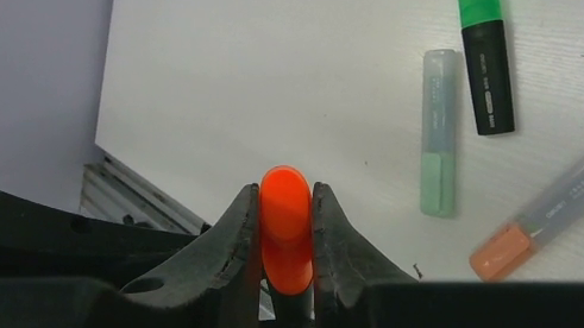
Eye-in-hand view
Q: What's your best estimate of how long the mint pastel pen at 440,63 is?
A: I'd guess 0.115 meters.
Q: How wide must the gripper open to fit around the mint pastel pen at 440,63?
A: It's about 0.022 meters across.
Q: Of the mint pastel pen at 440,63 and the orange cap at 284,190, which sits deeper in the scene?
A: That would be the mint pastel pen.
